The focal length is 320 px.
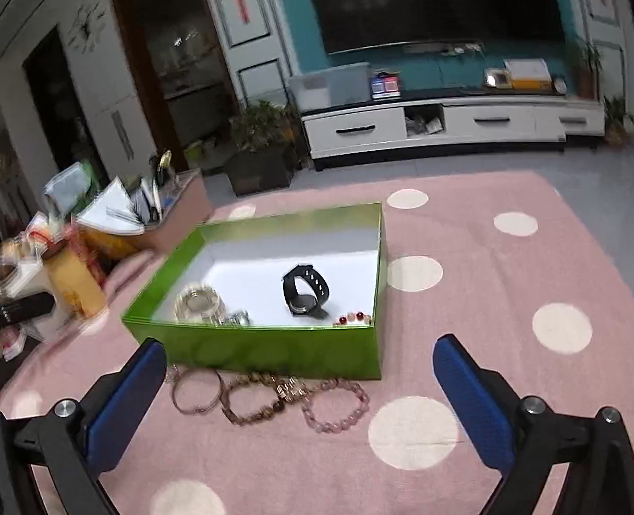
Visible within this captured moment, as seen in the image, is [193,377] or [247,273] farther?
[247,273]

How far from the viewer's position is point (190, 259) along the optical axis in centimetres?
44.2

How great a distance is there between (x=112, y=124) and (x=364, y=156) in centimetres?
230.4

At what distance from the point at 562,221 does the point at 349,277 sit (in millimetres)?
342

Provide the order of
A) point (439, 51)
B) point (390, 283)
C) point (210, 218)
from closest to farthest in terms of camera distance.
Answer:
point (390, 283)
point (210, 218)
point (439, 51)

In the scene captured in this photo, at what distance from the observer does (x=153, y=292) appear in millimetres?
361

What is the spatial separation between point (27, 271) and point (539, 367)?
0.74 m

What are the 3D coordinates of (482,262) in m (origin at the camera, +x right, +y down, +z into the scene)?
(0.206, 0.008, 0.361)

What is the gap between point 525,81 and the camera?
151.6 cm

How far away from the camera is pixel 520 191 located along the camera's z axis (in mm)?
472

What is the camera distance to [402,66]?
175.3 centimetres

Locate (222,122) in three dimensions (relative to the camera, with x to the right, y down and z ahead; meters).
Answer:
(-1.170, -1.695, 3.652)

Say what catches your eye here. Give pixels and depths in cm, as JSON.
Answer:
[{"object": "potted plant", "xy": [259, 154], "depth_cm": 186.6}, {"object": "white media cabinet", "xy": [452, 125], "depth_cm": 163.0}]

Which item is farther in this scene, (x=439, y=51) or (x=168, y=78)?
(x=168, y=78)

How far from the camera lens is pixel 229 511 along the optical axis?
0.19 meters

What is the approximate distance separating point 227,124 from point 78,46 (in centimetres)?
215.1

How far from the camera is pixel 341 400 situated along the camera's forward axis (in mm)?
264

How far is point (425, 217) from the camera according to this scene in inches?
18.78
